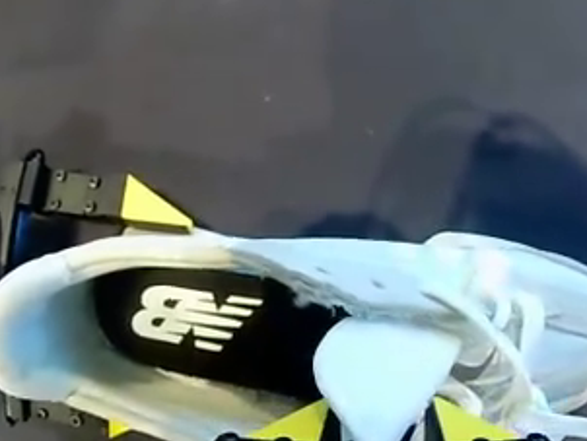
Which is nearer in depth, pixel <144, 274> or pixel <494, 136>? -> Pixel <144, 274>.
How much further from the camera does pixel <173, 183> appear to be than pixel <82, 321>? -> 6.2 centimeters.
Estimate the camera's range to pixel <383, 144>. -> 22.1 centimeters.
how far apart pixel <173, 183> and pixel <383, 144> -> 11.9 centimeters.
camera to pixel <521, 278> distance pls -> 15.2 centimeters.
Looking at this photo, what's the depth of pixel <516, 329>? -> 13.6 centimeters.
